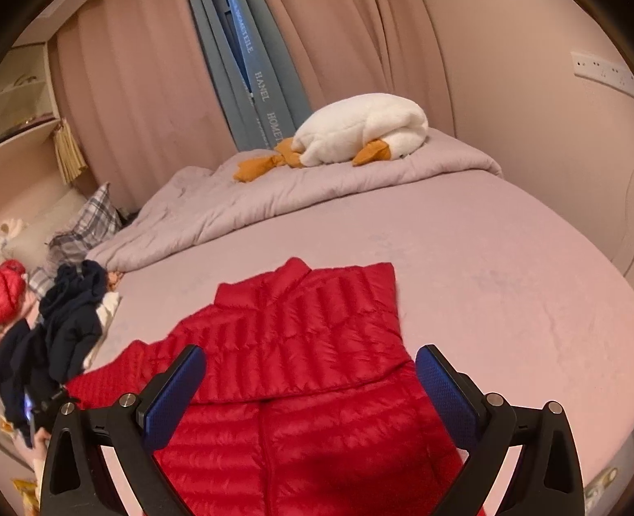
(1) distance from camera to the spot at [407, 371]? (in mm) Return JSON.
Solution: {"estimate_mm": 255}
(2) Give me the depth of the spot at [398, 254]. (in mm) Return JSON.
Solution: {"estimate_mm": 461}
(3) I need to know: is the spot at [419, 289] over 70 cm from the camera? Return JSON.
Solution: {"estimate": false}
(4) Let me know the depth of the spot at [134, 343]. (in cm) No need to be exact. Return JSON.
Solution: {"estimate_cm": 36}
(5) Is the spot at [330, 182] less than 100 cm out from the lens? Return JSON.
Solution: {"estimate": true}
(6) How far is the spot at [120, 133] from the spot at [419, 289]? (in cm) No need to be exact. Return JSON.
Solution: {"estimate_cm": 172}
